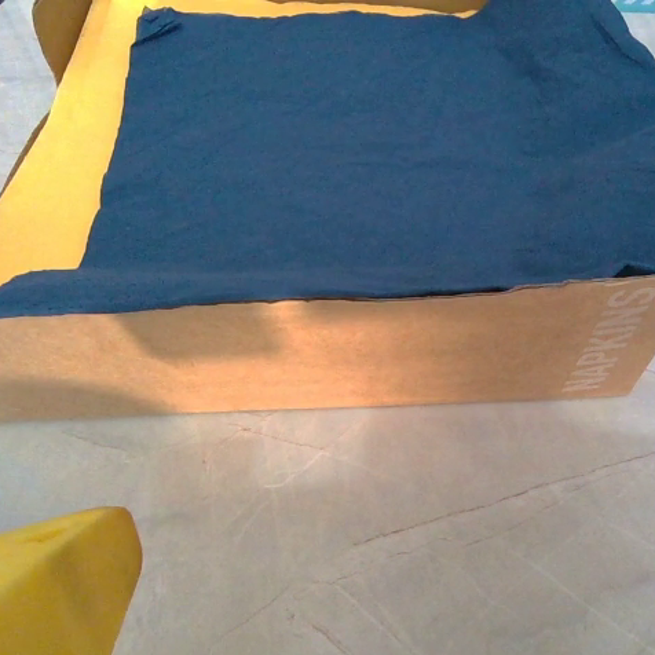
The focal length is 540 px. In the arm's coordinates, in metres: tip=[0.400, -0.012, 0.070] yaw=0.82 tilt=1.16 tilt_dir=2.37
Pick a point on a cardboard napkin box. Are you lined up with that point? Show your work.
Cardboard napkin box: at (385, 359)
Spot straight below the gripper: (398, 610)
Gap right in the picture: about -0.005 m
Gap up in the picture: about 0.053 m
Picture right, in the arm's axes = (cos(yaw), sin(yaw)) = (cos(0.82), sin(0.82)) = (0.682, 0.731)
Picture up, in the arm's axes = (-sin(yaw), cos(yaw)) = (-0.731, 0.682)
Move = gap right * picture right + gap up * picture up = -0.005 * (0.682, 0.731) + 0.053 * (-0.731, 0.682) = (-0.042, 0.032) m
Target = tip + move = (0.400, -0.012) + (-0.042, 0.032) = (0.358, 0.020) m
Length of the move = sqrt((-0.042)^2 + 0.032^2) = 0.053 m
Lined up (within 0.02 m)? 0.053 >= 0.02, so no
